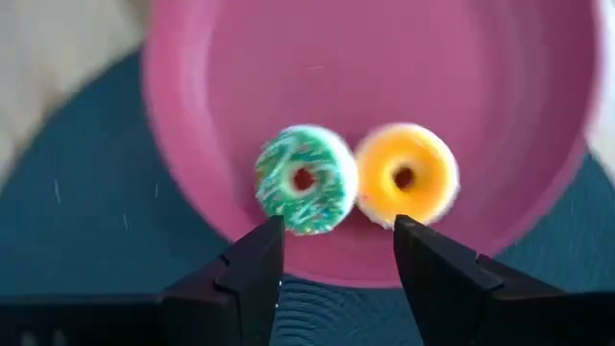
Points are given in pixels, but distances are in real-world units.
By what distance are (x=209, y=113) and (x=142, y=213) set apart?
0.225 feet

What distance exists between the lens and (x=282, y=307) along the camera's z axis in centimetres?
16.8

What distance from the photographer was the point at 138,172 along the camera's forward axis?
0.171 m

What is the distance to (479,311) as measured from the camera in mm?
60

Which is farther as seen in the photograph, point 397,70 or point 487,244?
point 397,70

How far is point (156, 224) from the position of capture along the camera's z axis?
0.172 m

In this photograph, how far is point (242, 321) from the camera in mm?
62

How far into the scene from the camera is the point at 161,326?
0.036 m

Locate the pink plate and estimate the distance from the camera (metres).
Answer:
(385, 58), 0.159 metres

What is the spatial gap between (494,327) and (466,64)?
0.453 ft

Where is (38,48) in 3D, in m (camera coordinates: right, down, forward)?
(-0.155, -0.071, 0.174)

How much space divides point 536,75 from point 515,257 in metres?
0.090

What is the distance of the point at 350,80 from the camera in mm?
161

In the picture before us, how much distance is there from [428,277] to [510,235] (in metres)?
0.079

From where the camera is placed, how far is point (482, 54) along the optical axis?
0.509ft

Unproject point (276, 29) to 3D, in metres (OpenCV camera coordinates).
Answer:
(-0.019, -0.075, 0.160)

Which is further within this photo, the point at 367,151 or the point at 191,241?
the point at 191,241
